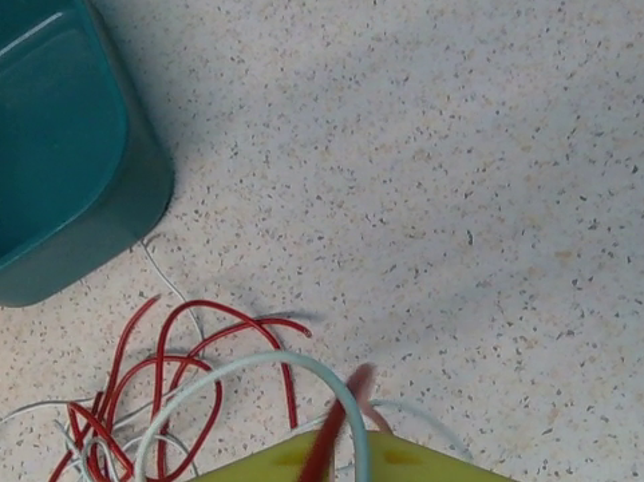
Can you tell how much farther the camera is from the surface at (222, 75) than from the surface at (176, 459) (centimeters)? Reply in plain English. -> The distance from the camera to the surface at (222, 75) exceeds that to the surface at (176, 459) by 8.1 cm.
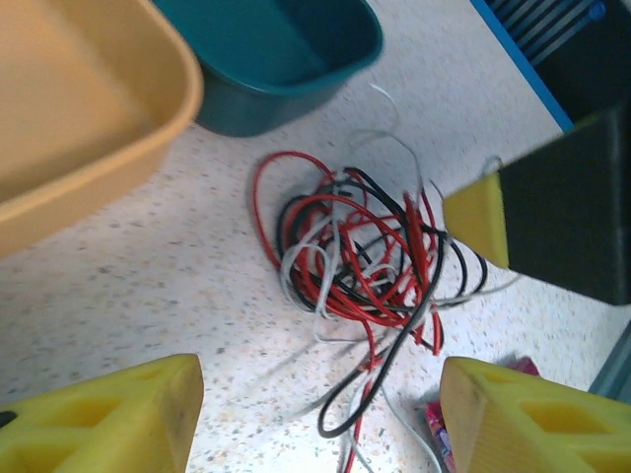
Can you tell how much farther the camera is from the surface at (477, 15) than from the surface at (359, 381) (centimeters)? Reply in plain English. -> The distance from the camera to the surface at (477, 15) exceeds that to the surface at (359, 381) by 31.0 cm.
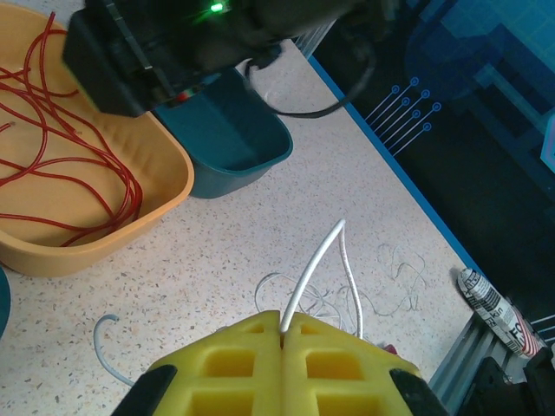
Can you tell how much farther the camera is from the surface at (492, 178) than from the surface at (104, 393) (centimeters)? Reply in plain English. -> The distance from the camera to the surface at (492, 178) exceeds that to the surface at (104, 393) by 41.3 cm.
